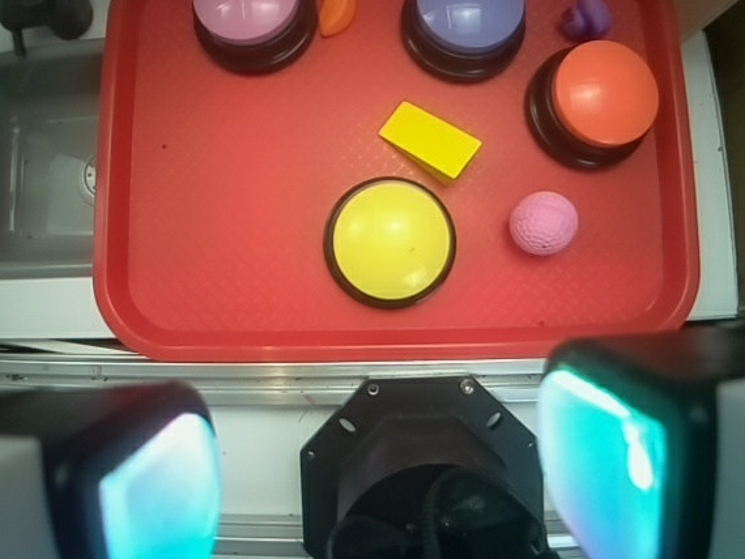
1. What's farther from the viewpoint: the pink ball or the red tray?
The red tray is more distant.
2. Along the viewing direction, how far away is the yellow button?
Looks like 25.6 cm.
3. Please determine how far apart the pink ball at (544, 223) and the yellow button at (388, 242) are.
My estimate is 9.3 cm.
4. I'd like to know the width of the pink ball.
Maybe 4.0 cm.
